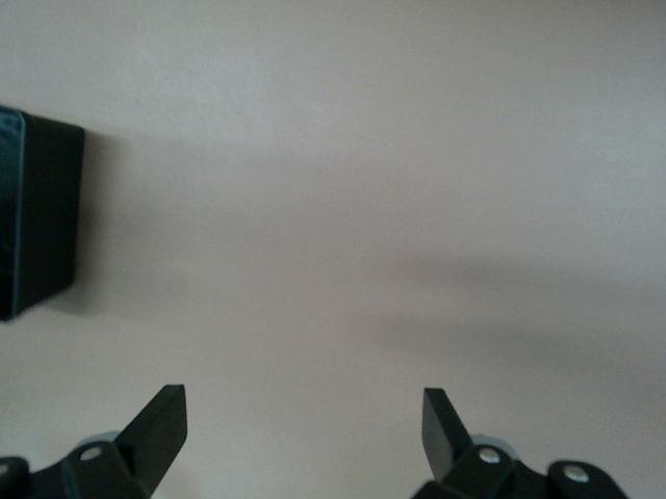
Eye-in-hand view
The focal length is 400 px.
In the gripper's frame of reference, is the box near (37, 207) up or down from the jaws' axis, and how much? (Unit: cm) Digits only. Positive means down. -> -7.5
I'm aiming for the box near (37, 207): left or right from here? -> left
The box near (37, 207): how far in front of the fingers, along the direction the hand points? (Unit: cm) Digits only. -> 29.7
